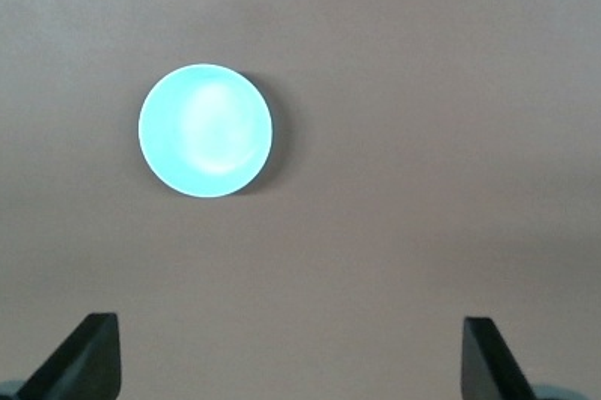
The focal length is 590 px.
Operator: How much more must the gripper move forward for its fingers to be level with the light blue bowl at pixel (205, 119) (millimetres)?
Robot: 392
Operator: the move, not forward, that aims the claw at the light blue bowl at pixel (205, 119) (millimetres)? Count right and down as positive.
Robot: (-108, -13)
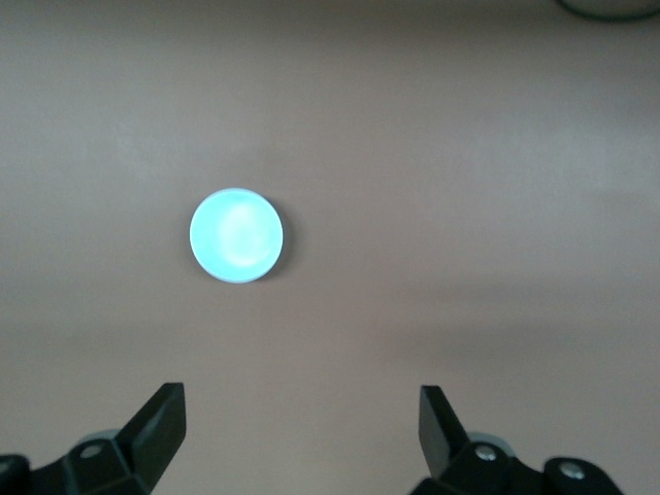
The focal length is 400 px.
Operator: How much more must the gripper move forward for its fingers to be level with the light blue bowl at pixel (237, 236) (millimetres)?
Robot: 392
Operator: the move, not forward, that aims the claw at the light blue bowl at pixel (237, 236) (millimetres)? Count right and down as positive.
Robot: (-116, -32)
